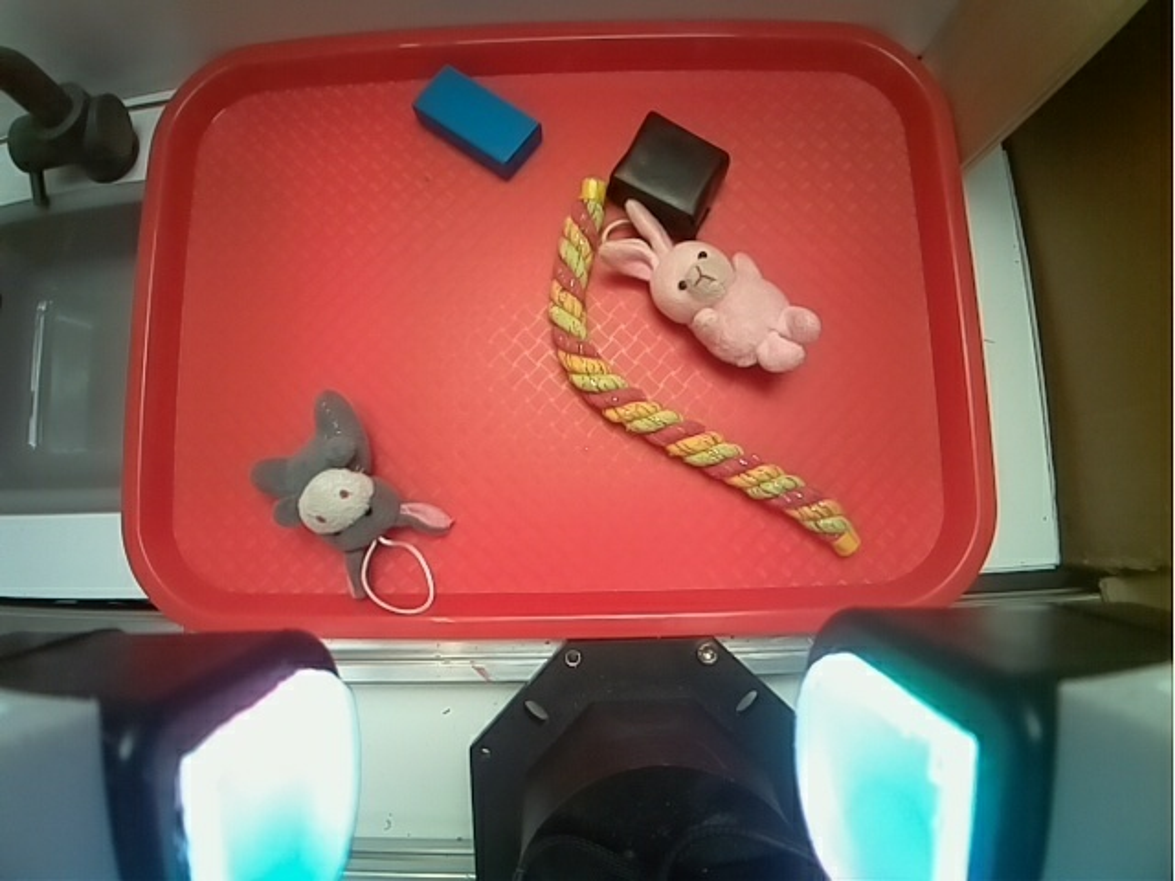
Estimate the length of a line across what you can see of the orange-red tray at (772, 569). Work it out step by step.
Real size ≈ 42.1 cm
Edge pixels: (134, 341), (975, 322)
Size in pixels = √((975 − 134)² + (341 − 322)²) = 841 px
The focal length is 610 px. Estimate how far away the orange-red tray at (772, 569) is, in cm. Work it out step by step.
Depth = focal length × real size ÷ size in pixels = 610 × 42.1 ÷ 841 = 30.5 cm
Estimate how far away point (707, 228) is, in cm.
30.6
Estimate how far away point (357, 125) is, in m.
0.32
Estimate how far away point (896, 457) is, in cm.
29.4
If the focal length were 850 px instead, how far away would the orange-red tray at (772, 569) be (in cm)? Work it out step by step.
Depth = focal length × real size ÷ size in pixels = 850 × 42.1 ÷ 841 = 42.6 cm
